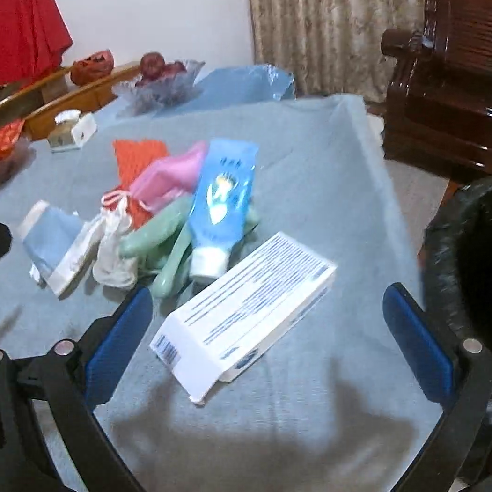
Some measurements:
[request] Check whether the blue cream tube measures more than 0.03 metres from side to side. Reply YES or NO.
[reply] YES.
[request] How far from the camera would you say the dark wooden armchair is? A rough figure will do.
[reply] About 1.10 metres.
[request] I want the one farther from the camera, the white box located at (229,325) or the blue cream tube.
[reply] The blue cream tube.
